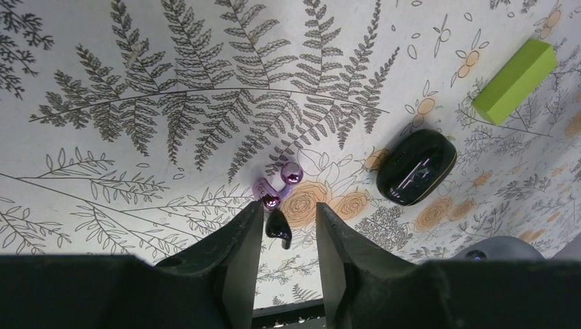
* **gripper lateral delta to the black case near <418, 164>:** right 0.08 metres
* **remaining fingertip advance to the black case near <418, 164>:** 0.03 metres
